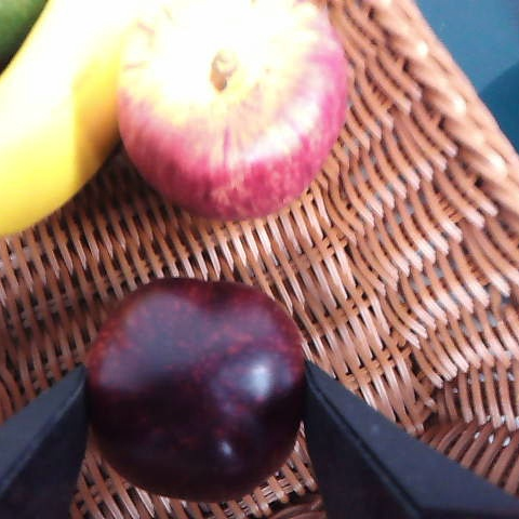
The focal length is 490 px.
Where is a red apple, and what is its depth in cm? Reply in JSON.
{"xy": [233, 103], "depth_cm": 13.0}
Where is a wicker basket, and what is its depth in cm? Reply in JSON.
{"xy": [427, 249], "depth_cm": 15.6}
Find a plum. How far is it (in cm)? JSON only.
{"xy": [199, 390], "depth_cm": 10.1}
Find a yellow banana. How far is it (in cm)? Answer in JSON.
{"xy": [7, 162], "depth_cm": 13.4}
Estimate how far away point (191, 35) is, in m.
0.133
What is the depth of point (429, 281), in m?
0.160
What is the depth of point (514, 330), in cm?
13.9
